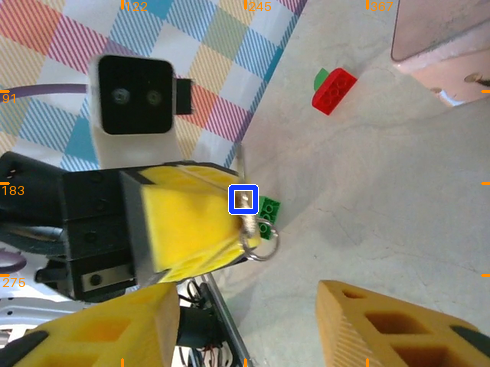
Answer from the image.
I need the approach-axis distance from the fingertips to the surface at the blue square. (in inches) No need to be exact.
1 inch

